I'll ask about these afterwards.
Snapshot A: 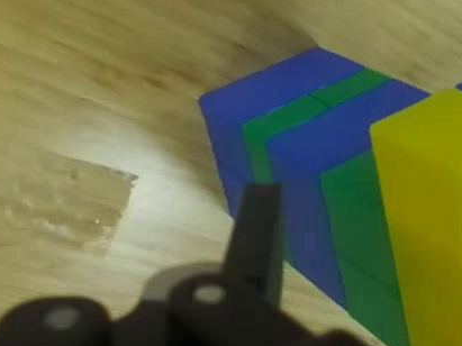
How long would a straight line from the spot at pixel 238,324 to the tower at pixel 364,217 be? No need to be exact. 15 centimetres
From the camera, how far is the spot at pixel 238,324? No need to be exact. 11 centimetres
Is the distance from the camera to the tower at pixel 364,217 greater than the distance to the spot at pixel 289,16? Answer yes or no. no
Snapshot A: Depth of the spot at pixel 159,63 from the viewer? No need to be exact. 33 centimetres
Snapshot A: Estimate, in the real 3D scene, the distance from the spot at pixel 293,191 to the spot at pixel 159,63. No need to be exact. 8 centimetres
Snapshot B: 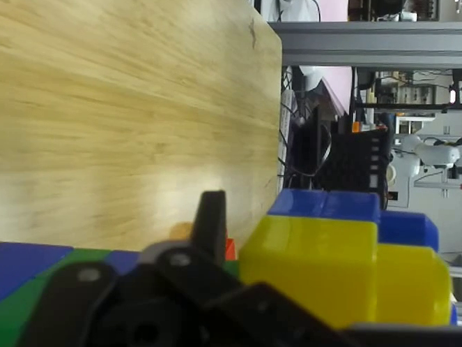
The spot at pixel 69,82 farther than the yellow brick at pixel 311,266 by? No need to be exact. 14 centimetres
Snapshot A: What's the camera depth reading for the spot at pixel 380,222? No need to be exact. 25 centimetres
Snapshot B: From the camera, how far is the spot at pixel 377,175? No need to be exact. 202 centimetres
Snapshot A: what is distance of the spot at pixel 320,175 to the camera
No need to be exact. 27 centimetres
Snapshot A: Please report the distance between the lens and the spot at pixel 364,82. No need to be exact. 33 centimetres
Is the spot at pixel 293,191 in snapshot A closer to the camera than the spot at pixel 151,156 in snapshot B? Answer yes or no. yes
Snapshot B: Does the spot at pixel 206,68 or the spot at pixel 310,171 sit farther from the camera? the spot at pixel 310,171
